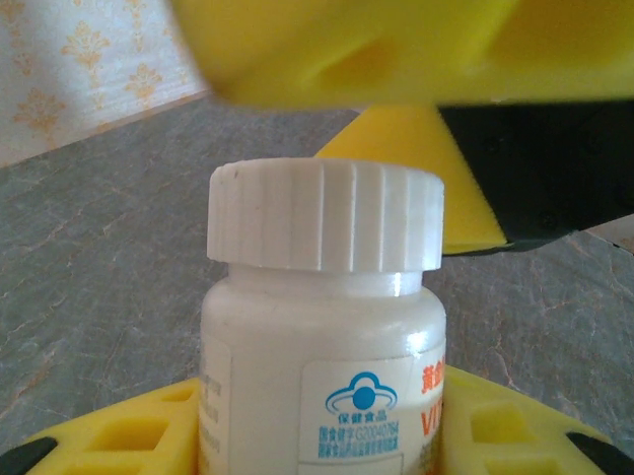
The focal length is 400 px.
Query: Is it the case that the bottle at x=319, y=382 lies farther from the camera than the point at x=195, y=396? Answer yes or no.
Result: no
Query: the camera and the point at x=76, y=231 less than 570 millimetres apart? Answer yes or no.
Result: yes
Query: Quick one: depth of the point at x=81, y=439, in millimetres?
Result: 61 millimetres
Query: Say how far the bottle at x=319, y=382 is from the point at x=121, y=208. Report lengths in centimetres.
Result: 43.7 centimetres
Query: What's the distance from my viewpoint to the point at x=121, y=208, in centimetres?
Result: 43.2 centimetres
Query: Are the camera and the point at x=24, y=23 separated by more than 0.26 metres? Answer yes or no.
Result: yes
